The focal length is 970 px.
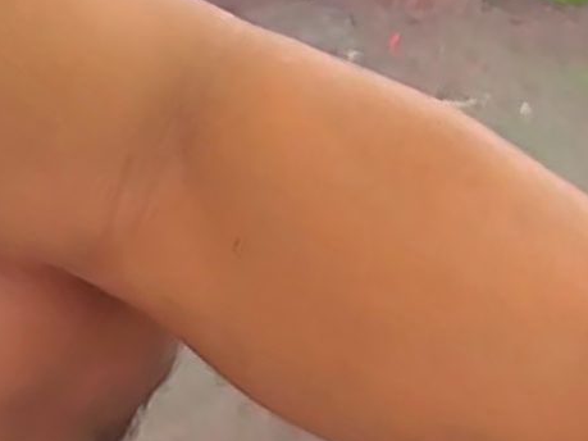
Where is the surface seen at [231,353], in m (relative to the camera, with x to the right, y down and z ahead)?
(-0.015, 0.035, 0.263)

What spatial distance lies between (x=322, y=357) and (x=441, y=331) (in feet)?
0.107

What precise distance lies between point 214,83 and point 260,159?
0.023 metres

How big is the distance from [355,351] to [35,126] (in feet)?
0.294

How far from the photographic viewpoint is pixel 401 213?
0.756ft

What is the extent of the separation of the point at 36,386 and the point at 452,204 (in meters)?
0.147

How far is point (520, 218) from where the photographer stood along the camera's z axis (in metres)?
0.226

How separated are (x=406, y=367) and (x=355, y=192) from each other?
0.043 m

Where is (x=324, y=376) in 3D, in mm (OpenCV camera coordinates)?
(8, 38, 240)

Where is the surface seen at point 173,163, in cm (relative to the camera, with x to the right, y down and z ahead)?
(-3.0, -1.5, 26.2)

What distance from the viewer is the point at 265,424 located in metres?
0.748

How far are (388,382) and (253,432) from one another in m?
0.527

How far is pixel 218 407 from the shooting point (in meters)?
0.757

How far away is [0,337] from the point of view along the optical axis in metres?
0.294

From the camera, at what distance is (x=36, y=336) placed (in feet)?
0.986

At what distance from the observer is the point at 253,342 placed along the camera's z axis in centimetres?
25.0

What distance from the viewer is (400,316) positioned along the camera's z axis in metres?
0.223

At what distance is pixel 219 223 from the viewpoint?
0.256 meters
